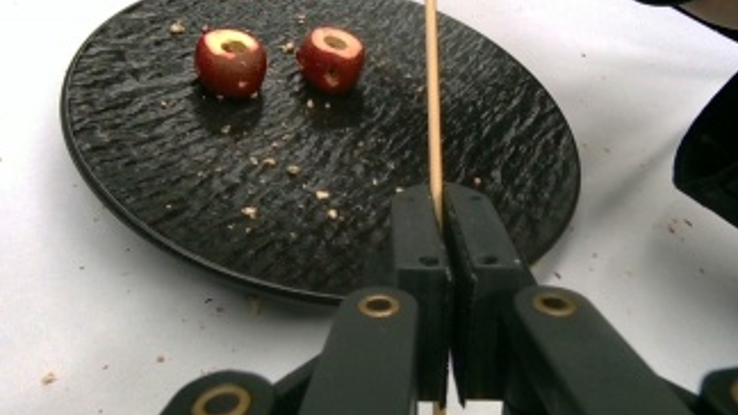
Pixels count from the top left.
Question: Compared to 61 mm, is the red-skinned fruit slice near column 228, row 53 wider? Yes or no?
Answer: no

